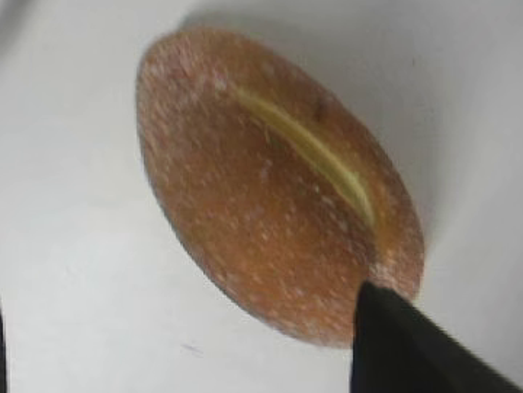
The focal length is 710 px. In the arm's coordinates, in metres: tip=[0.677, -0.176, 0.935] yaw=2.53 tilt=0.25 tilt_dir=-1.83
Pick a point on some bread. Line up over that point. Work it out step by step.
Bread: pixel (281, 182)
Where the gripper would land: (197, 225)
Offset right in the picture ≈ 0.023 m
Offset up in the picture ≈ 0.014 m
Picture right, in the arm's axes = (cos(yaw), sin(yaw)) = (cos(2.53), sin(2.53)) = (-0.819, 0.574)
Picture up, in the arm's axes = (-sin(yaw), cos(yaw)) = (-0.574, -0.819)
Move = offset right × picture right + offset up × picture up = 0.023 × (-0.819, 0.574) + 0.014 × (-0.574, -0.819) = (-0.027, 0.002) m
New position = tip + move = (0.677, -0.176) + (-0.027, 0.002) = (0.650, -0.174) m
Distance to move = √((-0.027)² + 0.002²) = 0.027 m
Lined up before moving (within 0.02 m)? 0.027 ≥ 0.02, so no
